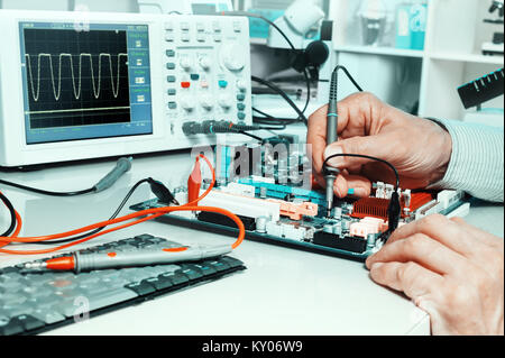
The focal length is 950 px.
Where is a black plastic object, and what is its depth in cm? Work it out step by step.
Position in the image: (340, 241)
Endpoints: (314, 237), (366, 247)
Span in pixels = √((366 - 314)² + (247 - 237)²) = 53 px
True span ≈ 4.3 cm
Distance = focal length · true span / span in pixels = 950 · 4.3 / 53 = 77.1 cm
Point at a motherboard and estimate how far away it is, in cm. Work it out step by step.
Position in the image: (300, 204)
Endpoints: (131, 208), (461, 214)
Span in pixels = √((461 - 131)² + (214 - 208)²) = 330 px
True span ≈ 29.3 cm
Distance = focal length · true span / span in pixels = 950 · 29.3 / 330 = 84.3 cm
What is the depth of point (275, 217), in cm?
82.6
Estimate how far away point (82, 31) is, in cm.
105.1
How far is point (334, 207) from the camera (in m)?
0.839
